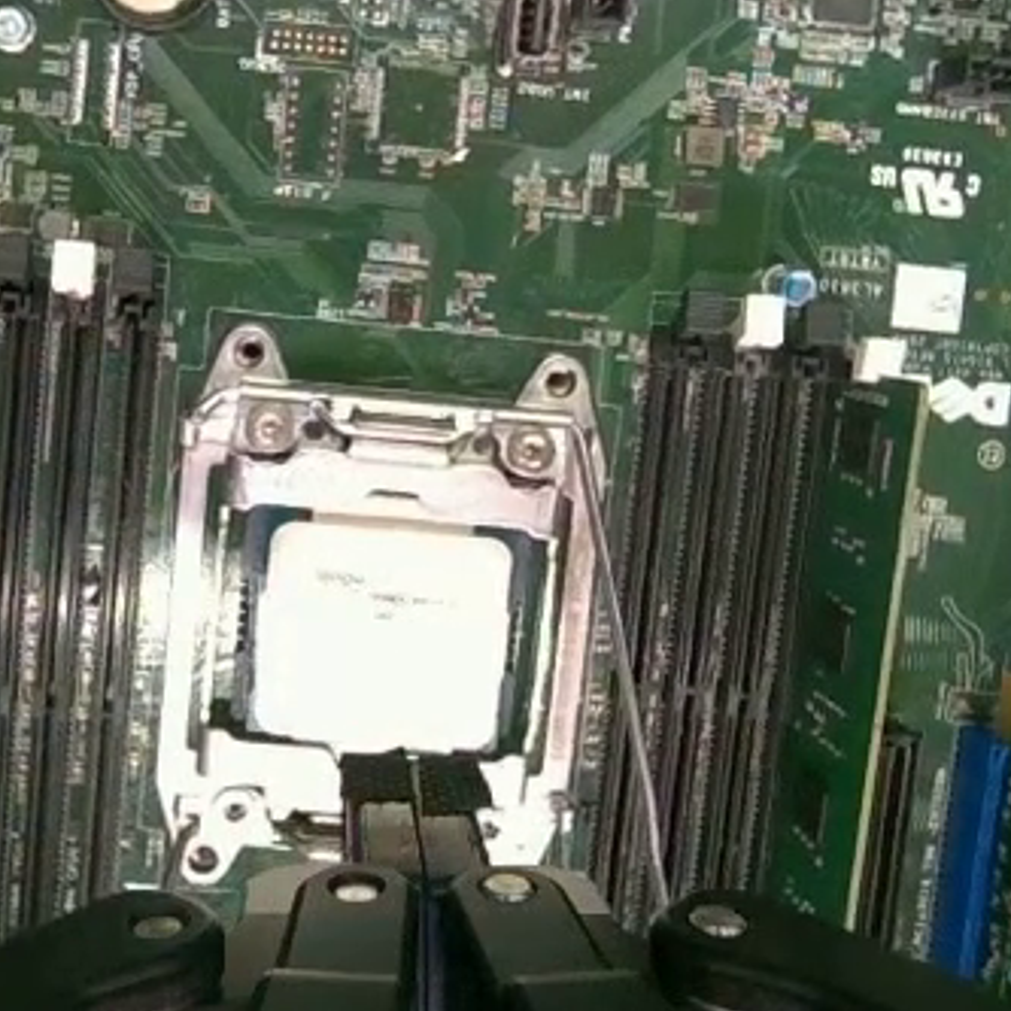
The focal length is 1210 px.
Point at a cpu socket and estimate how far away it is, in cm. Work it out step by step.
Position in the image: (384, 566)
Edges: (168, 599), (591, 634)
Size in pixels = sqrt((591 - 168)**2 + (634 - 599)**2) = 424 px
Actual size ~ 7.8 cm
Distance = focal length * actual size / size in pixels = 1210 * 7.8 / 424 = 22.3 cm
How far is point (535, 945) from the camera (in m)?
0.10
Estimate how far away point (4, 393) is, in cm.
21.4
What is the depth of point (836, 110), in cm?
21.9
